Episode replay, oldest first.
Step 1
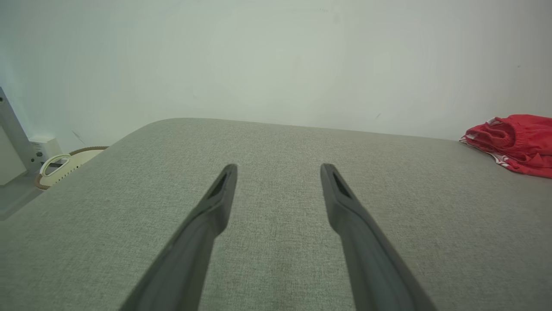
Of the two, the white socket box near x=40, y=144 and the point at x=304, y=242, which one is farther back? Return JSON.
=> {"result": "white socket box near x=40, y=144"}
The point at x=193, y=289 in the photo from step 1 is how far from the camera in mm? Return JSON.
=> {"result_mm": 61}
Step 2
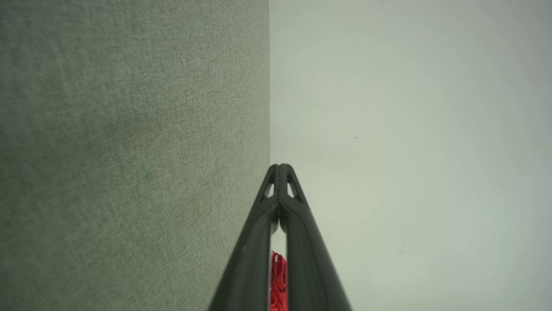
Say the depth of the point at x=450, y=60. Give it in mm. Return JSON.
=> {"result_mm": 338}
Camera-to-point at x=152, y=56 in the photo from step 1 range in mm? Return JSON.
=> {"result_mm": 581}
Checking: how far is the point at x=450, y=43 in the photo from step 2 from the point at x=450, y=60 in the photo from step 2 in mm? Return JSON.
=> {"result_mm": 29}
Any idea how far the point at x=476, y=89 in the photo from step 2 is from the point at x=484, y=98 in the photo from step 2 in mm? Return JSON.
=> {"result_mm": 21}
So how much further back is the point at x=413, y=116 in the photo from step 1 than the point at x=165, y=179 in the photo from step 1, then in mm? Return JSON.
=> {"result_mm": 348}
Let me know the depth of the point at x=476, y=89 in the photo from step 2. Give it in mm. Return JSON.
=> {"result_mm": 344}
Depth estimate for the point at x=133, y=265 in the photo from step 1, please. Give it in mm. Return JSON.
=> {"result_mm": 184}
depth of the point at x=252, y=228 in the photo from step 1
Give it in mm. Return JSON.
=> {"result_mm": 219}
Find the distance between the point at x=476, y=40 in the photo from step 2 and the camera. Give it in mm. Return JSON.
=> {"result_mm": 331}
